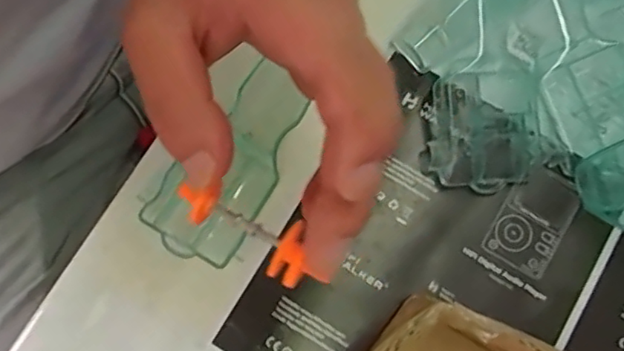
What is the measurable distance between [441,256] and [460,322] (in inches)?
2.23

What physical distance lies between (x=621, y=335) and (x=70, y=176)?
0.382m

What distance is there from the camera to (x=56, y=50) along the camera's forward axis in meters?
0.322

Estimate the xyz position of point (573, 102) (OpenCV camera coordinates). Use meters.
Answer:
(0.136, -0.038, 0.307)

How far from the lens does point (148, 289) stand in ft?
0.979

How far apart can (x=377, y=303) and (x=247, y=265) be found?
6.8cm

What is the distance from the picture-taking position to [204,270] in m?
0.294

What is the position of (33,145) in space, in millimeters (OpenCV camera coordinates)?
(-178, -19, 378)

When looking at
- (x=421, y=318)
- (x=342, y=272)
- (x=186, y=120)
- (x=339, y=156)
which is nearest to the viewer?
(x=339, y=156)

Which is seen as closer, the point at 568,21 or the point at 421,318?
the point at 421,318

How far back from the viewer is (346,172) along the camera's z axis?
0.170 m

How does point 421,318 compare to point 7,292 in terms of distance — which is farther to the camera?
point 7,292

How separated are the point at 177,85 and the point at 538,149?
0.650 ft

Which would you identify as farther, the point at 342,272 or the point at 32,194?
the point at 32,194

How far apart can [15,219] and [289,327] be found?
224mm

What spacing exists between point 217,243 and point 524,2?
0.677 ft

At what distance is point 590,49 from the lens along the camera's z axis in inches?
11.92

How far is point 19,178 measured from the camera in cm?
40.2

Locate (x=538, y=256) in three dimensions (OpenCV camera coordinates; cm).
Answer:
(11.7, 4.2, 30.4)

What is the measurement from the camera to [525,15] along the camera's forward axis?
0.316 meters

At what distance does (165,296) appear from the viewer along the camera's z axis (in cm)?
29.7

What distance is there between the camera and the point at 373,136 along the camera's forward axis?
16.5 cm

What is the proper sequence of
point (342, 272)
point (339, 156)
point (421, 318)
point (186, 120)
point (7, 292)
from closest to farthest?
point (339, 156), point (186, 120), point (421, 318), point (342, 272), point (7, 292)
